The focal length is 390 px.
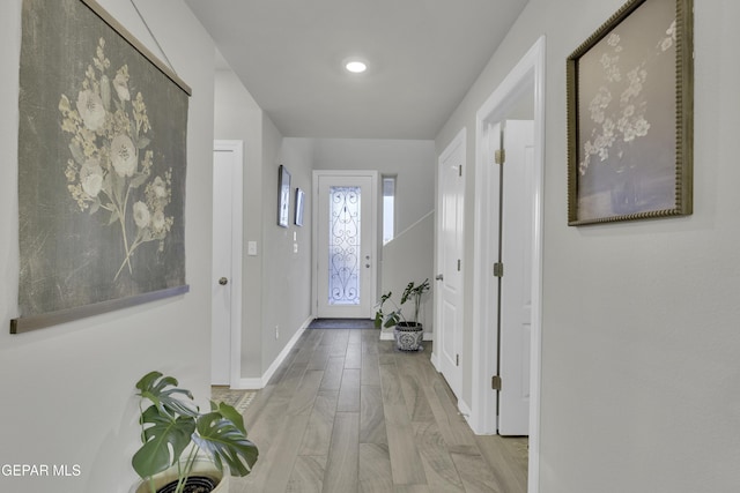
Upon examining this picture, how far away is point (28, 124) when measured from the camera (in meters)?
0.93

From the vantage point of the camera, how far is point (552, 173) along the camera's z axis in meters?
1.54

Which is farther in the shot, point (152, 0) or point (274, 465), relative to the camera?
point (274, 465)

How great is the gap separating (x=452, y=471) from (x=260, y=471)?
1.01m

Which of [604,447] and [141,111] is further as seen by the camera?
[141,111]

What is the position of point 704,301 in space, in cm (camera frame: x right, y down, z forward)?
(73, 12, 85)

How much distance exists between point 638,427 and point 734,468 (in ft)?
0.87

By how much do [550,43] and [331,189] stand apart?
15.2ft

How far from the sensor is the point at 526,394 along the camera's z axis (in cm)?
244

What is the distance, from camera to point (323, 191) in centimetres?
597

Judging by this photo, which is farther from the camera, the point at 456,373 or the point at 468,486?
the point at 456,373

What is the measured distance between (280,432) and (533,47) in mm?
2534

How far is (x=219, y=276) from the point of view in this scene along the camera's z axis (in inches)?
128

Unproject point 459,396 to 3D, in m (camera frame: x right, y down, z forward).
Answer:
(0.67, 1.12, 2.89)

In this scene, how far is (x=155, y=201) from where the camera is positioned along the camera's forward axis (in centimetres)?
152

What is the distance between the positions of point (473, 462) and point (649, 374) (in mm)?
1427

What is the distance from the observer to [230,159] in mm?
3234

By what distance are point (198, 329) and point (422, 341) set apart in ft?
10.7

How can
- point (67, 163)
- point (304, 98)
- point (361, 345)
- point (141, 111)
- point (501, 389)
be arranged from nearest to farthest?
point (67, 163) → point (141, 111) → point (501, 389) → point (304, 98) → point (361, 345)

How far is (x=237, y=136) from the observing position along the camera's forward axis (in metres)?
3.21

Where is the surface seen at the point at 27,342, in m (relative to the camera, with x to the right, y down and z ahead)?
(-0.84, 0.24, 0.96)

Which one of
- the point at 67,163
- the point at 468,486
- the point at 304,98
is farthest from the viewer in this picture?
the point at 304,98

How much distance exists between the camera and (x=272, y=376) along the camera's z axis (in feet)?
11.4
